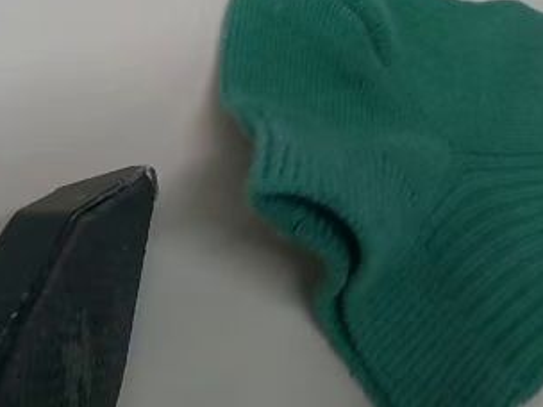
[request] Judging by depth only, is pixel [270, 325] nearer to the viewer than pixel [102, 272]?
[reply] Nope.
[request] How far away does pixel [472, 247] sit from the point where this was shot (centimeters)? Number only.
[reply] 13.8
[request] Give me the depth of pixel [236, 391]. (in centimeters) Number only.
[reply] 11.6
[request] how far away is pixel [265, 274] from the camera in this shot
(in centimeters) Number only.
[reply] 12.4
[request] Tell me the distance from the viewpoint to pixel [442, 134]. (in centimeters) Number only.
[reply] 14.0
